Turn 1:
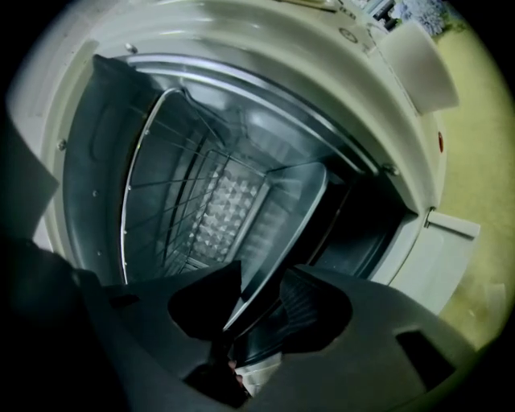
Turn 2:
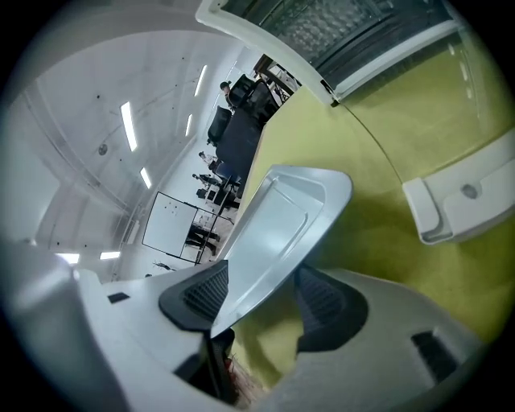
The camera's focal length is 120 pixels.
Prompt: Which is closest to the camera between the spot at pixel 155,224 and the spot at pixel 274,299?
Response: spot at pixel 274,299

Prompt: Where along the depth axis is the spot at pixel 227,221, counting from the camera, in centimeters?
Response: 310.8

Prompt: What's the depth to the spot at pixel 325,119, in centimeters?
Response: 18.7

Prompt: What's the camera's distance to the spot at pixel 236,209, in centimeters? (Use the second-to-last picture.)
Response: 28.8

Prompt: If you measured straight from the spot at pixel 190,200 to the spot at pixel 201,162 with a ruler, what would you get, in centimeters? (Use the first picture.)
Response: 9.3

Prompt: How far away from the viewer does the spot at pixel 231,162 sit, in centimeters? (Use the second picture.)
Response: 114.4

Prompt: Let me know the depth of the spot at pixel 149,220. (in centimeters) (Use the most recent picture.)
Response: 201.8

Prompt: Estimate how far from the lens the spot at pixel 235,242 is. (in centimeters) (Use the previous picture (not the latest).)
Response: 30.5

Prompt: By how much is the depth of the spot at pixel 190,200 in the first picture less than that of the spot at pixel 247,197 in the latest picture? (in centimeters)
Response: 10.3

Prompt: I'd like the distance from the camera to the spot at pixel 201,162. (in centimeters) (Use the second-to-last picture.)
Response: 24.7

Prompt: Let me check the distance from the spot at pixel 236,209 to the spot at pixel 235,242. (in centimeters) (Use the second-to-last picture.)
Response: 8.9

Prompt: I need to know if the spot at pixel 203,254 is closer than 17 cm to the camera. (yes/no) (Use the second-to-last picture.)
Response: no

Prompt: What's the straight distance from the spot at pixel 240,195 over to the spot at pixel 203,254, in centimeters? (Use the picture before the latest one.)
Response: 19.8

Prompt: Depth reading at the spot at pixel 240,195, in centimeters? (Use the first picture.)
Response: 28.1

